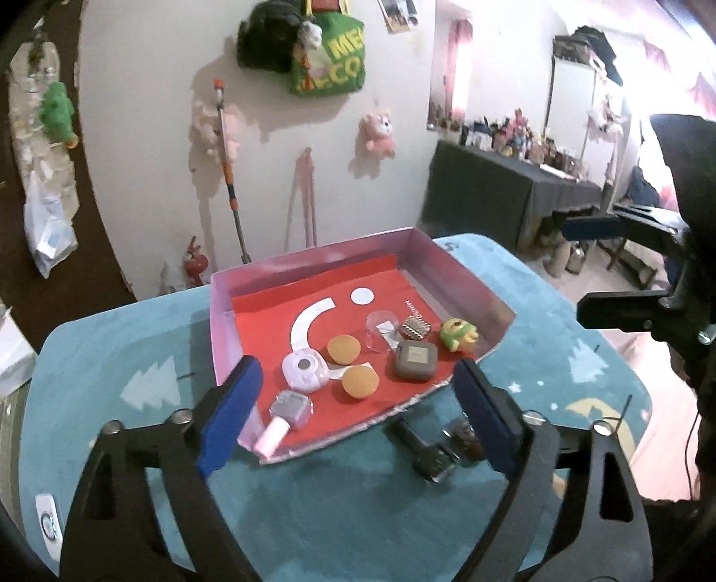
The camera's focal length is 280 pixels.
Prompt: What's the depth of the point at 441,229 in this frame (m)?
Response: Approx. 1.599 m.

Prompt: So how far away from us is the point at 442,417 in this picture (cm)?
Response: Approx. 25.5 cm.

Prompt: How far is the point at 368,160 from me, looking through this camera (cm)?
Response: Approx. 133.0 cm.

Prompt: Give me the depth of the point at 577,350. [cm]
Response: Approx. 31.2 cm.

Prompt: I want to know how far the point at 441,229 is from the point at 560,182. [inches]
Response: Approx. 31.0 in.

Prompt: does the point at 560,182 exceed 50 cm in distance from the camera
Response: Yes.

